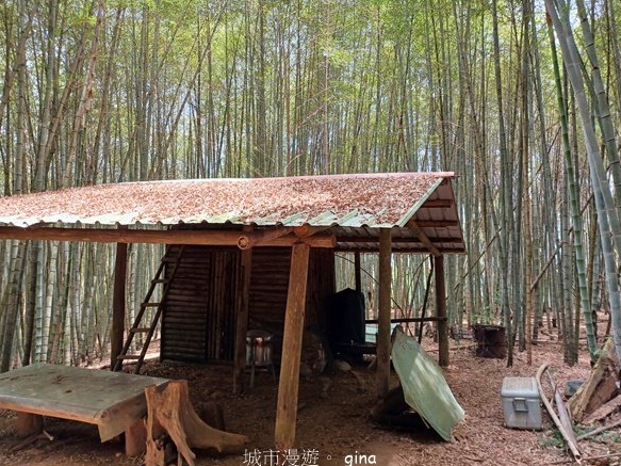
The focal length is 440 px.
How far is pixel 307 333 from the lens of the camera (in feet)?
17.6

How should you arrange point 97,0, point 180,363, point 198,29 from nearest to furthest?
1. point 97,0
2. point 180,363
3. point 198,29

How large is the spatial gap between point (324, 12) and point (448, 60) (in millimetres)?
2280

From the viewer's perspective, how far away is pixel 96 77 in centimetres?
606

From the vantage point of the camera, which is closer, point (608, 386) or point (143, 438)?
point (143, 438)

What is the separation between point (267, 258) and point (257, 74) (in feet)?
12.9

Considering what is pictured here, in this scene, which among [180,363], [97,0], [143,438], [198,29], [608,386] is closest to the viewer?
[143,438]

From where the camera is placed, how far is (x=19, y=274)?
3.94m

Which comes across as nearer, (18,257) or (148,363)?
(18,257)

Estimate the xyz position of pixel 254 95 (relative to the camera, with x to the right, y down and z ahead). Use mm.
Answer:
(-1041, -2533, 8107)

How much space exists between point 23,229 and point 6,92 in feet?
4.99

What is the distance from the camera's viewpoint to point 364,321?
6.06 m

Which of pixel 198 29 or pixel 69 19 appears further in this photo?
pixel 198 29

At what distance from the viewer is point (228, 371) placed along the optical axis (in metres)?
5.30

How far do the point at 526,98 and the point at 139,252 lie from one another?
6267mm

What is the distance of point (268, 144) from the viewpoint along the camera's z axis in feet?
27.5

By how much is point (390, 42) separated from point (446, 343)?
211 inches

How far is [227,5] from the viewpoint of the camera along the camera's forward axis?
23.9 feet

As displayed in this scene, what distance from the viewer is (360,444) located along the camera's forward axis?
10.6 feet

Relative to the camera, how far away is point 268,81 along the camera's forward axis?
8.55 m

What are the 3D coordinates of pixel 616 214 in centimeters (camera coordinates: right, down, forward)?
(221, -13, 319)

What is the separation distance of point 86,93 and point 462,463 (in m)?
4.63

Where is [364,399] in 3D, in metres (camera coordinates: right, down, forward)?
(0.54, 1.66, 4.40)
